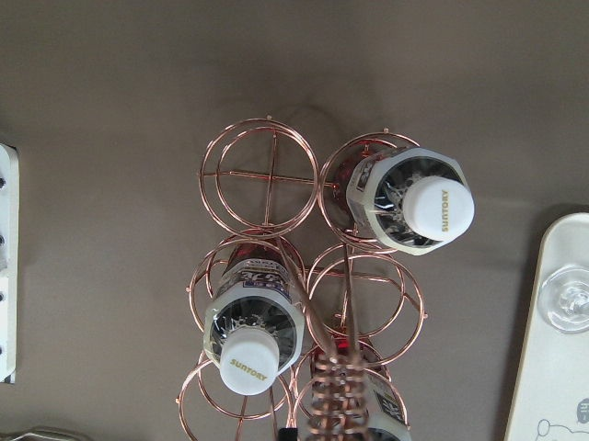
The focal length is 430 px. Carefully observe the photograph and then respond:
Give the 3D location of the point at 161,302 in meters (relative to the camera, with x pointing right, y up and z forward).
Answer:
(-0.138, -0.083, 0.443)

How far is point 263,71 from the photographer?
402 mm

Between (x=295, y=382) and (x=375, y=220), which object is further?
(x=295, y=382)

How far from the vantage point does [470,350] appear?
0.433 m

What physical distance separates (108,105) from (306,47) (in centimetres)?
19.8

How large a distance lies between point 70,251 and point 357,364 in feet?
1.076

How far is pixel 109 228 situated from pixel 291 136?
0.679ft

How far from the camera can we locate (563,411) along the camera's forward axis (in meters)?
0.434

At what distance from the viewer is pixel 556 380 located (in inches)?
16.93

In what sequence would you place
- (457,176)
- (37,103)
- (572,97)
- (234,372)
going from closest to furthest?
(234,372) → (457,176) → (572,97) → (37,103)

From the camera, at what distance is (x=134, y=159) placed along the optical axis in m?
0.422

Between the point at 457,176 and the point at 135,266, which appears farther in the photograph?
the point at 135,266

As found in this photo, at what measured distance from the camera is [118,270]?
1.444 feet

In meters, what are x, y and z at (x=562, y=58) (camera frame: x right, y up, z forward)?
(0.243, 0.150, 0.386)

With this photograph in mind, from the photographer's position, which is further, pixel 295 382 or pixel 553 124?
pixel 295 382

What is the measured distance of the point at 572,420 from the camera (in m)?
0.435

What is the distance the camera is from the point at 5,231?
42.4cm

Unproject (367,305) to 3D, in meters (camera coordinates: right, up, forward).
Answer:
(0.073, -0.083, 0.432)

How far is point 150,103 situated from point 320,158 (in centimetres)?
17.2

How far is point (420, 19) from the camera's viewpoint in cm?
38.8

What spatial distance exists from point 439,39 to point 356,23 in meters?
0.077

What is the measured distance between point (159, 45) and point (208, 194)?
14.7 centimetres

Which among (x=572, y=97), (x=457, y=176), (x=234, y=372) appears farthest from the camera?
(x=572, y=97)
